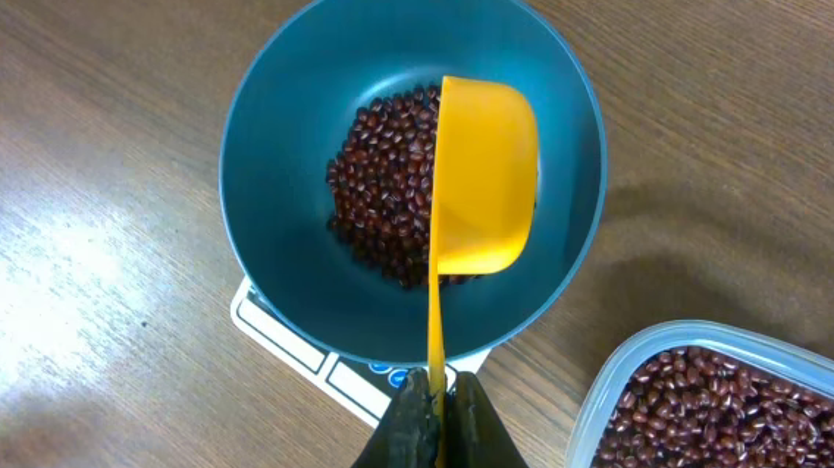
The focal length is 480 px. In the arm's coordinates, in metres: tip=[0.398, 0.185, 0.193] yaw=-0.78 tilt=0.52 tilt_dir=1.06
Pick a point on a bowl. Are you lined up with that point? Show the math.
Bowl: pixel (404, 28)
Spot straight below the gripper: (488, 319)
Error right in the image ~ -0.042 m
Error up in the image ~ 0.140 m
Image right, in the arm's axes = (cos(yaw), sin(yaw)) = (cos(-0.78), sin(-0.78)) = (0.711, -0.703)
Image up, in the arm's axes = (-sin(yaw), cos(yaw)) = (0.703, 0.711)
Move = error right * image right + error up * image up = -0.042 * (0.711, -0.703) + 0.140 * (0.703, 0.711) = (0.069, 0.129) m
New position = tip + move = (0.398, 0.185) + (0.069, 0.129) = (0.467, 0.314) m
Length of the move = sqrt(0.069**2 + 0.129**2) = 0.146 m
Lined up (within 0.02 m)? 0.146 >= 0.02, so no
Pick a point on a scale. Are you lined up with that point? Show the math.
Scale: pixel (359, 383)
Spot straight below the gripper: (488, 319)
Error right in the image ~ -0.082 m
Error up in the image ~ -0.050 m
Image right, in the arm's axes = (cos(yaw), sin(yaw)) = (cos(-0.78), sin(-0.78)) = (0.711, -0.703)
Image up, in the arm's axes = (-sin(yaw), cos(yaw)) = (0.703, 0.711)
Move = error right * image right + error up * image up = -0.082 * (0.711, -0.703) + (-0.050) * (0.703, 0.711) = (-0.093, 0.022) m
New position = tip + move = (0.398, 0.185) + (-0.093, 0.022) = (0.305, 0.207) m
Length of the move = sqrt((-0.093)**2 + 0.022**2) = 0.096 m
Lined up (within 0.02 m)? 0.096 >= 0.02, so no
